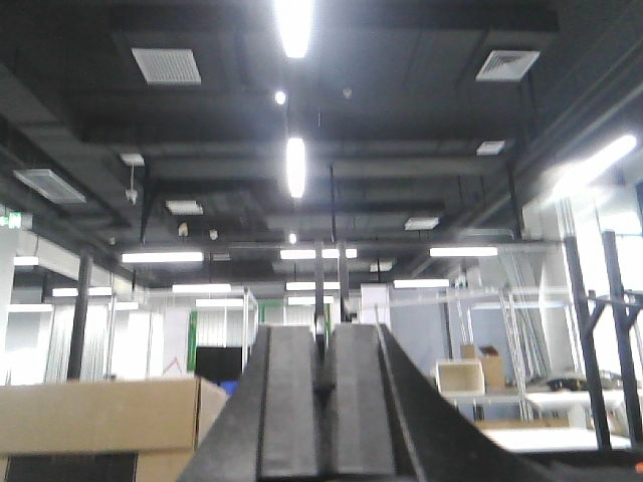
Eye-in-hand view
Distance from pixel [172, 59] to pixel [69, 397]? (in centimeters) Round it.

281

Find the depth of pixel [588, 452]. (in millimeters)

1674

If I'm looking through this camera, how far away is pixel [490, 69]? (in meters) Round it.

3.52

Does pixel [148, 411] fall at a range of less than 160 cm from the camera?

yes

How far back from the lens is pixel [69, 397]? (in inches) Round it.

38

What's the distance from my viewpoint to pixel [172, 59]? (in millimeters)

3336

